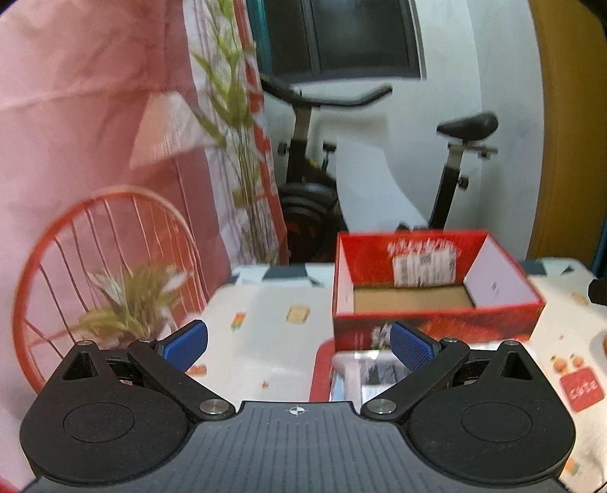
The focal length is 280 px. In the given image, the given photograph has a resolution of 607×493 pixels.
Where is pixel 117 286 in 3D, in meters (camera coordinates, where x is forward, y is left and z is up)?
(0.344, 0.258, -0.043)

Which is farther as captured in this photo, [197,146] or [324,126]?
[324,126]

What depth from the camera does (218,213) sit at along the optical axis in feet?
2.082

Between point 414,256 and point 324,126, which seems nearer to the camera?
point 414,256

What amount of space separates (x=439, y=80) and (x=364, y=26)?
467mm

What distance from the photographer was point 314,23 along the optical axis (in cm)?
107.5

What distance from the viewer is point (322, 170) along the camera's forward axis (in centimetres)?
103.3

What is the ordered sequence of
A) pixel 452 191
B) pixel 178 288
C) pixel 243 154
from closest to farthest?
pixel 178 288 → pixel 243 154 → pixel 452 191

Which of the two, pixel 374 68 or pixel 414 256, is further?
pixel 374 68

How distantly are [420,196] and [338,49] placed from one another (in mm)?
841

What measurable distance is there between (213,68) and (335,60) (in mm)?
888

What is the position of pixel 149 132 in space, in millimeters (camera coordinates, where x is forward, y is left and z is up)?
(389, 244, 203)

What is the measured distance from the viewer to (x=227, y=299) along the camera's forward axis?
1.994 feet

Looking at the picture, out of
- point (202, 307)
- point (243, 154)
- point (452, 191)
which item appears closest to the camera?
point (202, 307)

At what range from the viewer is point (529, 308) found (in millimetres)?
281

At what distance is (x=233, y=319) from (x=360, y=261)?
0.275 m

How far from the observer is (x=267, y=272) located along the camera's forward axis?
692 millimetres

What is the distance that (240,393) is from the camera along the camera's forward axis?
0.386 metres

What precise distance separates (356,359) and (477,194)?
1.236 m

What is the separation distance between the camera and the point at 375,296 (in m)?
0.544

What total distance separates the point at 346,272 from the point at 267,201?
46.0 centimetres

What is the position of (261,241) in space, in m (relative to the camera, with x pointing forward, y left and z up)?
(0.868, 0.113, 0.046)

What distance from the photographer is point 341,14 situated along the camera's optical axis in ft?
3.347
